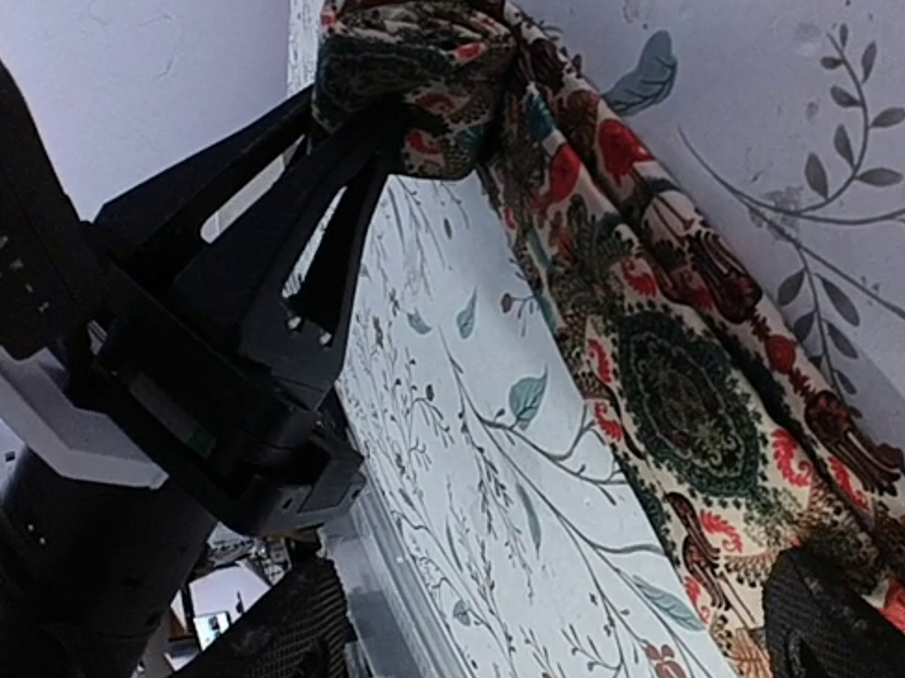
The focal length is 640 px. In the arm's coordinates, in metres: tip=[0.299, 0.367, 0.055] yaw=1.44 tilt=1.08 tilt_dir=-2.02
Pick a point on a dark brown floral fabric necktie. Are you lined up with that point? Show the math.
Dark brown floral fabric necktie: pixel (747, 461)
Spot straight below the gripper: (706, 523)
Error right in the image ≈ 0.008 m
Error up in the image ≈ 0.016 m
Image right, in the arm's axes = (cos(yaw), sin(yaw)) = (cos(1.44), sin(1.44)) = (0.130, 0.991)
Image up, in the arm's axes = (-sin(yaw), cos(yaw)) = (-0.991, 0.130)
Move = error right * image right + error up * image up = 0.008 * (0.130, 0.991) + 0.016 * (-0.991, 0.130) = (-0.015, 0.010) m
New position = tip + move = (0.299, 0.367) + (-0.015, 0.010) = (0.284, 0.377) m
Distance to move = sqrt((-0.015)^2 + 0.010^2) = 0.018 m
Lined up (within 0.02 m)? 0.018 < 0.02, so yes
